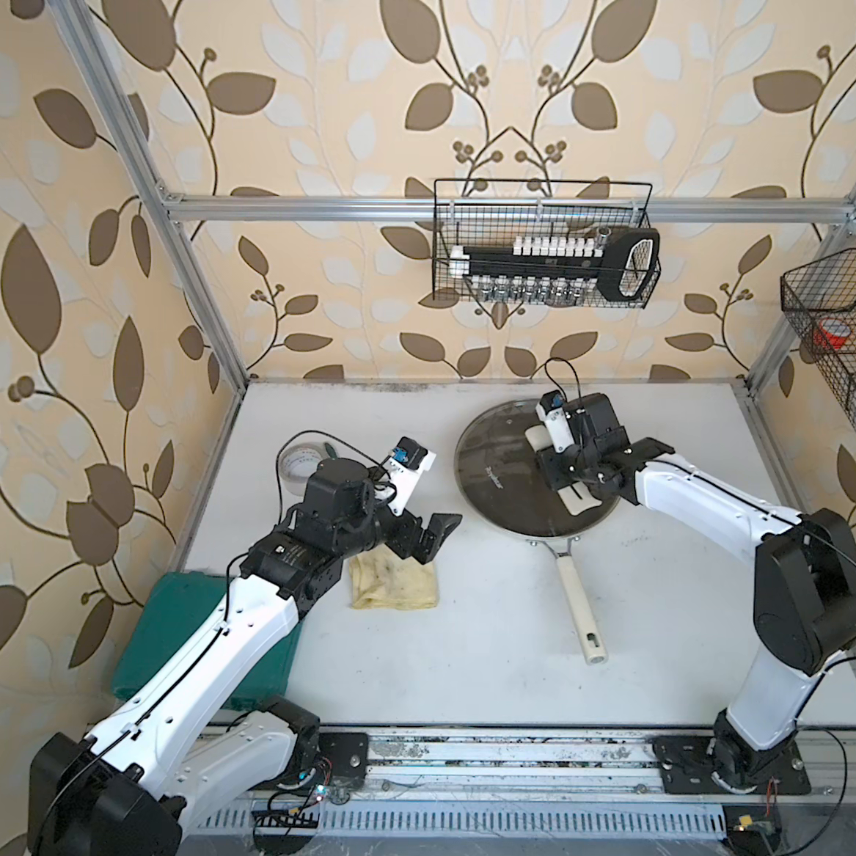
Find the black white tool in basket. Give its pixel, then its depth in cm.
(536, 266), 84.7 cm
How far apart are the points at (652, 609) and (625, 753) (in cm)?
22.8
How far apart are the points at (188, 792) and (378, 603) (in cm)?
41.1
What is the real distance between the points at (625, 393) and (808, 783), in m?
0.754
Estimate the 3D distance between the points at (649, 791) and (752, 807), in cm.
13.4
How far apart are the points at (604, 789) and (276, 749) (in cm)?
44.4
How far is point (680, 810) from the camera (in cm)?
72.1
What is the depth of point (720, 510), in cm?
55.6
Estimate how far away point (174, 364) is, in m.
1.010
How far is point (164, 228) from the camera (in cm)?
94.8
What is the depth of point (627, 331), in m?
1.160
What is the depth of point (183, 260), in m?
0.999
